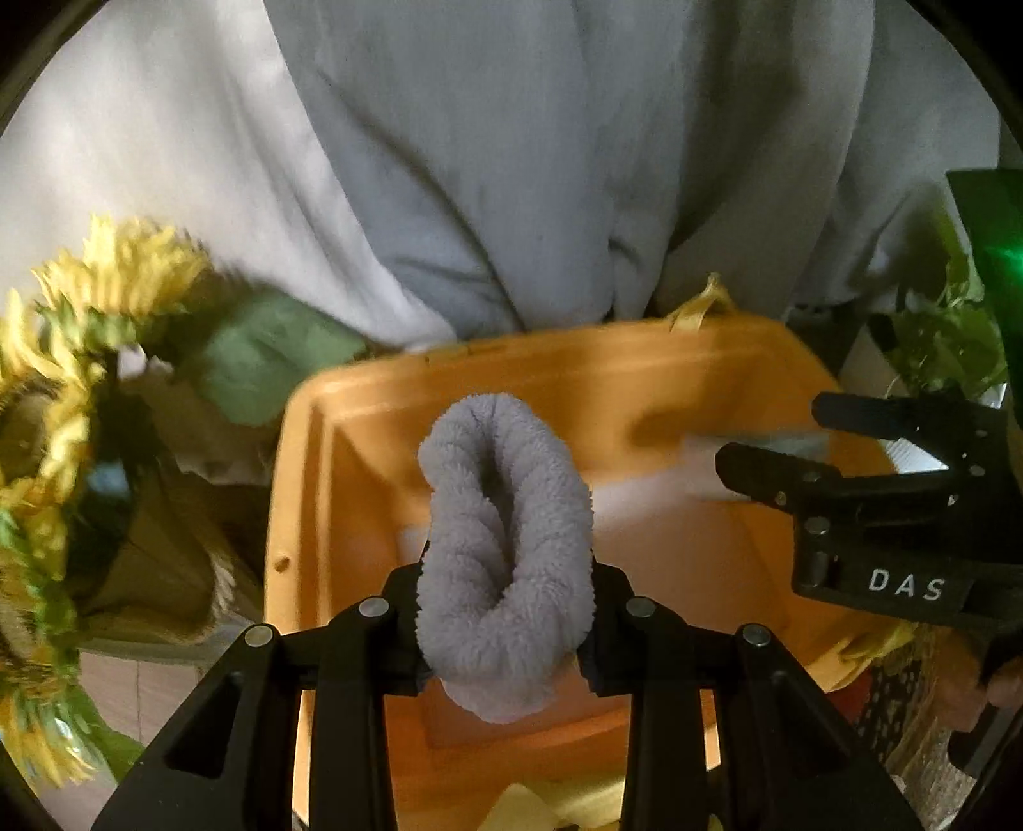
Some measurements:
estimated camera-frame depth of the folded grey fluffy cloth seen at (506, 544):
3.6 inches
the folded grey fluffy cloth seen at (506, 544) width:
1.5 inches
